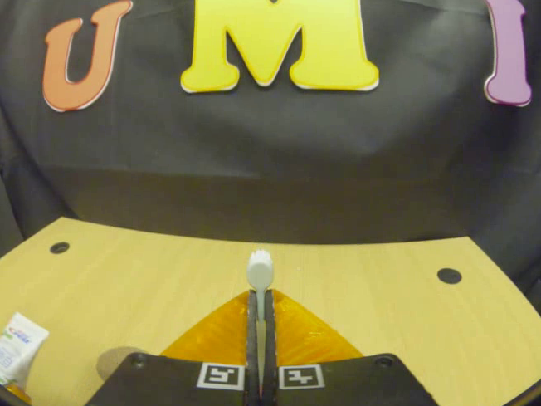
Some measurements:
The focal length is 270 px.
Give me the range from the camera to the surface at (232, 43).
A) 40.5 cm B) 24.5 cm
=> A) 40.5 cm
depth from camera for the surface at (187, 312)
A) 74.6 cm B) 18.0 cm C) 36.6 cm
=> C) 36.6 cm
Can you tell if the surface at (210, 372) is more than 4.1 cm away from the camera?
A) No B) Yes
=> B) Yes
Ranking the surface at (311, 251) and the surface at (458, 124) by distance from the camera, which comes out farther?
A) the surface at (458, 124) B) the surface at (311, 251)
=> B) the surface at (311, 251)
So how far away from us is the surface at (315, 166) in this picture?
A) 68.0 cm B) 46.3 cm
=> B) 46.3 cm
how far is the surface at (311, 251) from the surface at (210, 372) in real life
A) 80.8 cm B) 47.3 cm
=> B) 47.3 cm
